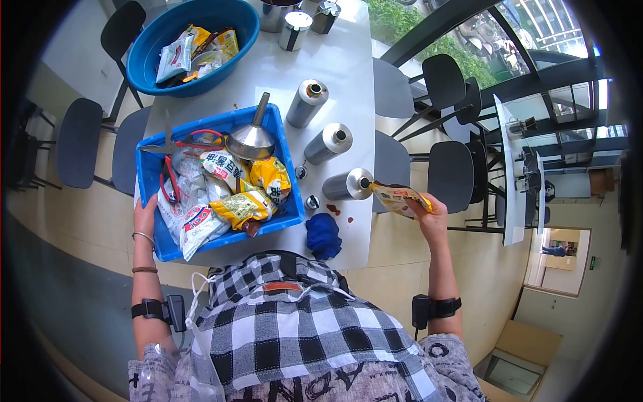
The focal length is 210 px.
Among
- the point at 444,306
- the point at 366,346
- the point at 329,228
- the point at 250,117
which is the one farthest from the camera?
the point at 329,228

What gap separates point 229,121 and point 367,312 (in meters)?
0.430

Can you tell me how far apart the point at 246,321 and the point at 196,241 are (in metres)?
0.243

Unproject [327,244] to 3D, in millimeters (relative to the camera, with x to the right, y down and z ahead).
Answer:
(16, 106, 511)

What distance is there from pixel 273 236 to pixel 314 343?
0.354 metres

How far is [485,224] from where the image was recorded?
151.5cm

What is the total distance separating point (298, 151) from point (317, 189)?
0.118 meters

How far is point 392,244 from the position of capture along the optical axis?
4.953 feet

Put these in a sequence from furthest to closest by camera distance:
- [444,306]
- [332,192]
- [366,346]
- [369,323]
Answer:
[332,192] > [444,306] > [369,323] > [366,346]

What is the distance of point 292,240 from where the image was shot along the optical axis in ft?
1.728

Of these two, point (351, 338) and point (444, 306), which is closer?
point (351, 338)

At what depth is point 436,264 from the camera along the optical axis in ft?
1.109

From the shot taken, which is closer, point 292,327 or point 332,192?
point 292,327

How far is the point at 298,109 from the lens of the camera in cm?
44.2

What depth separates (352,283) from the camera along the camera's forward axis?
1765mm

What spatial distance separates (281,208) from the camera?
0.488 meters

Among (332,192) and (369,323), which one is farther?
(332,192)

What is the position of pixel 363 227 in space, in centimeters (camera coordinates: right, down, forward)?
(12.4, 7.5, 60.1)

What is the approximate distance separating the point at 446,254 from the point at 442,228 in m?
0.050

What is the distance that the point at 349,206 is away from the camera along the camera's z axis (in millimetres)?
592

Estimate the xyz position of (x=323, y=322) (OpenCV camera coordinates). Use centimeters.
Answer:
(0.2, 13.2, 19.8)

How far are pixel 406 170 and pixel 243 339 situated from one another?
106.4 centimetres

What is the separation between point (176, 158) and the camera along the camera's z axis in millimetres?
381
